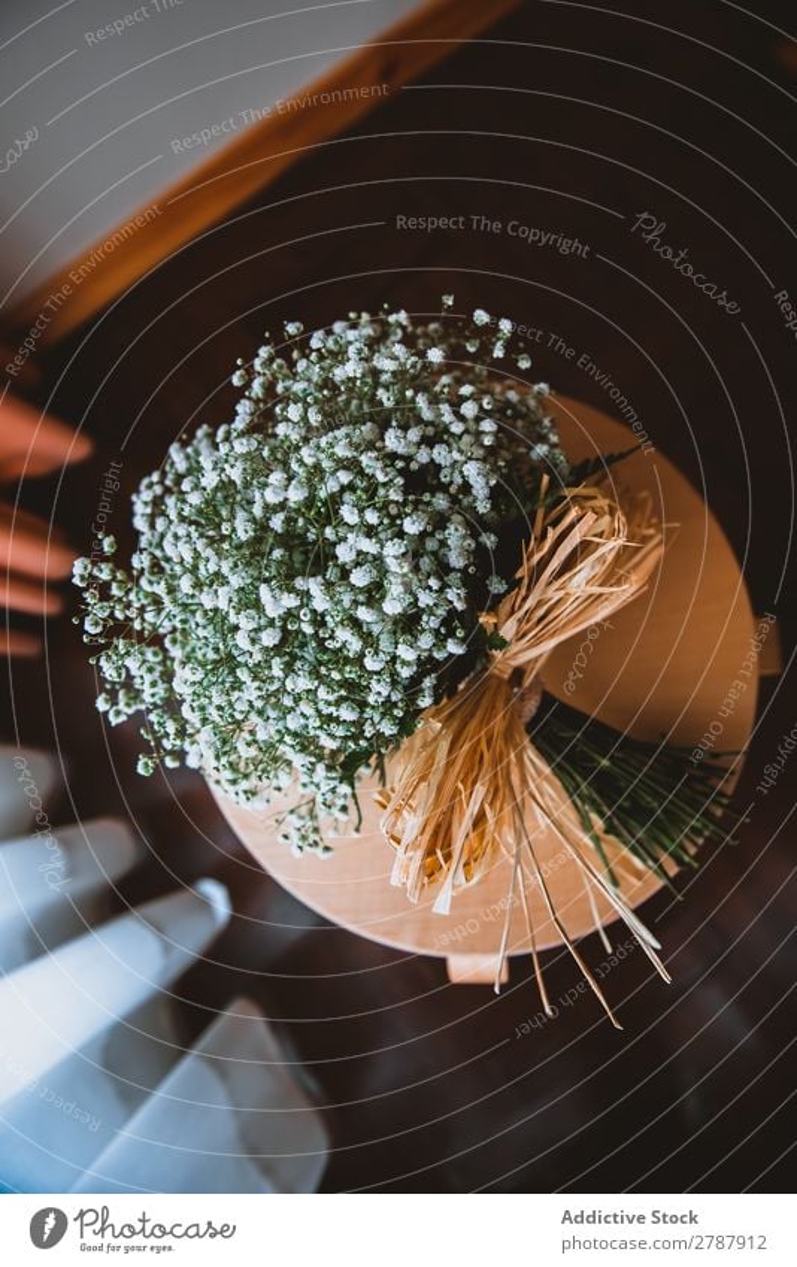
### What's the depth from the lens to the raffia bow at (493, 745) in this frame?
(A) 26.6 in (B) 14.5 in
A

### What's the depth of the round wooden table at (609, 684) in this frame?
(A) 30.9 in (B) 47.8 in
A

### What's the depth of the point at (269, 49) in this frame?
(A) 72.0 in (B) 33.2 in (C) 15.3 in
B

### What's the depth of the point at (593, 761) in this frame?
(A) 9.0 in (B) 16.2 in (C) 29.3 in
C

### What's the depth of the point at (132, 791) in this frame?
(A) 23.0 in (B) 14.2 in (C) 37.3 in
C

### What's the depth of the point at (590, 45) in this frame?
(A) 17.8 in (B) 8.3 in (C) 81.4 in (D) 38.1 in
D

